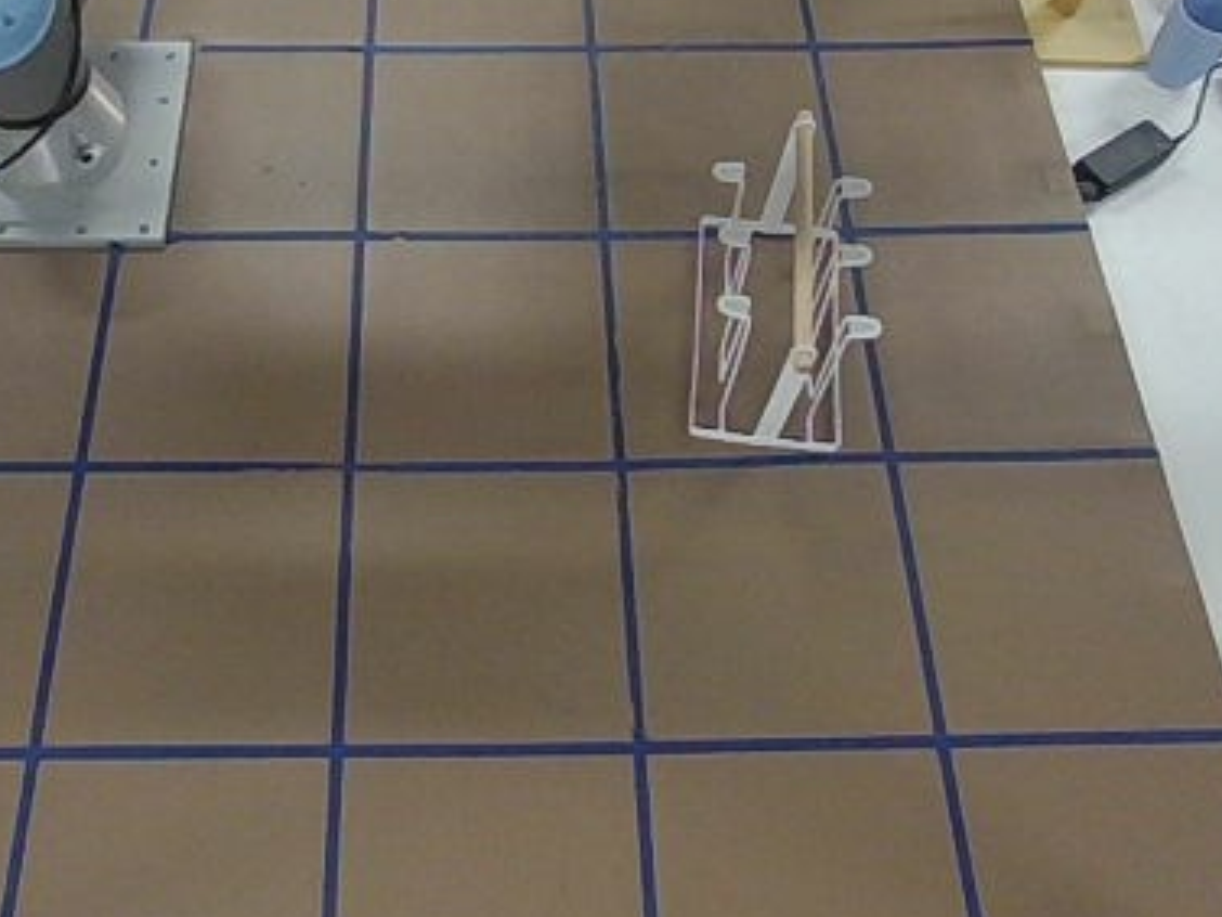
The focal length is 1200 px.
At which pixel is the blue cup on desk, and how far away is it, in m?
(1204, 21), 1.303 m
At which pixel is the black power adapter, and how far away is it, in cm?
(1132, 151), 129.3 cm
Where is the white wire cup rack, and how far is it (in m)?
(768, 300), 1.138 m
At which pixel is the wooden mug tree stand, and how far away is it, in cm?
(1087, 11), 140.0 cm
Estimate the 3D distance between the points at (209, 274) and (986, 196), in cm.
77.0
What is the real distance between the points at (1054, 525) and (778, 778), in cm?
33.1
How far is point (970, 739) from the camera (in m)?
0.943
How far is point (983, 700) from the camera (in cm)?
95.7
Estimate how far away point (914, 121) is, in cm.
124.5
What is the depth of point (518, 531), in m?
1.034
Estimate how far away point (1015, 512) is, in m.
1.034
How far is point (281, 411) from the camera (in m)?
1.089
